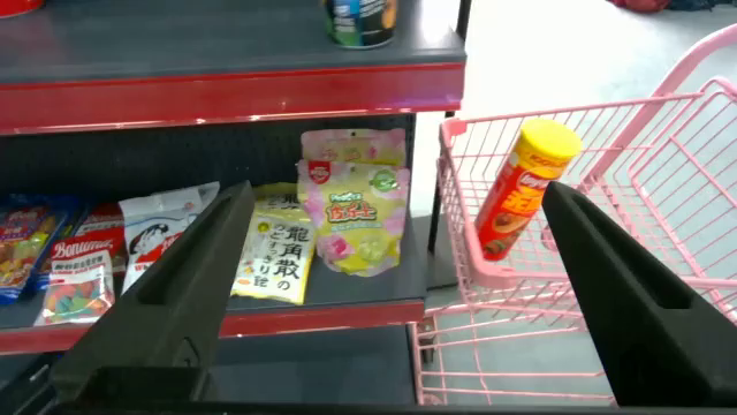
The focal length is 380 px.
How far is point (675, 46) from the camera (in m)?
2.500
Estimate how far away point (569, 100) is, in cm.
208.8
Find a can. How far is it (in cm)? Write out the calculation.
Pixel: (362, 19)
Edge pixels: (326, 24), (395, 24)
Size in pixels = 395 − 326 = 69 px
Physical size ≈ 6.2 cm
Distance from the camera = focal length × physical size / size in pixels = 380 × 6.2 / 69 = 34.1 cm
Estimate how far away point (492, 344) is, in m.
1.098
